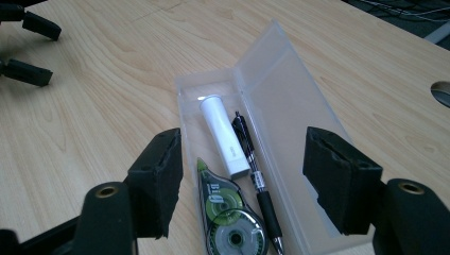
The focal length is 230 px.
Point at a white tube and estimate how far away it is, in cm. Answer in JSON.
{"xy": [225, 136], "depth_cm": 22.5}
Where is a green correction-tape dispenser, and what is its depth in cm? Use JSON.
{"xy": [223, 207], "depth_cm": 19.0}
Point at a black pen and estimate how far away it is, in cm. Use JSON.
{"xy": [255, 170], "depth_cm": 21.8}
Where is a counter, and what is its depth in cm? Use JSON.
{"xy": [96, 106], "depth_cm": 27.0}
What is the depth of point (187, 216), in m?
0.203
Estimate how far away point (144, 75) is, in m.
0.298
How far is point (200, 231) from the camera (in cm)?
19.7
